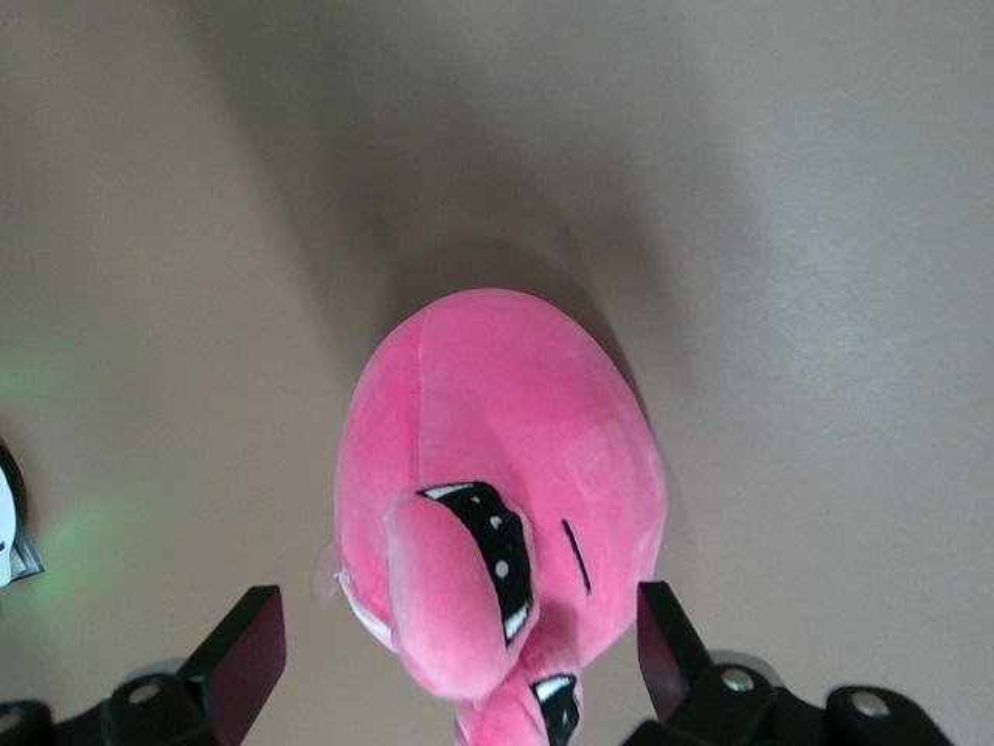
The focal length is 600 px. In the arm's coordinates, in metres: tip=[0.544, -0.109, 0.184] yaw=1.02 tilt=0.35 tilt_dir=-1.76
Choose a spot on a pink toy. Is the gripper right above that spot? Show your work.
Pink toy: at (502, 493)
Spot straight below the gripper: (461, 594)
Error right in the image ≈ -0.001 m
Error up in the image ≈ 0.011 m
Image right, in the arm's axes = (cos(yaw), sin(yaw)) = (cos(1.02), sin(1.02)) = (0.523, 0.852)
Image up, in the arm's axes = (-sin(yaw), cos(yaw)) = (-0.852, 0.523)
Move = error right · image right + error up · image up = -0.001 · (0.523, 0.852) + 0.011 · (-0.852, 0.523) = (-0.010, 0.005) m
Goal = tip + move = (0.544, -0.109) + (-0.010, 0.005) = (0.534, -0.104) m
Length of the move = √((-0.010)² + 0.005²) = 0.011 m
Lined up (within 0.02 m)? 0.011 < 0.02, so yes
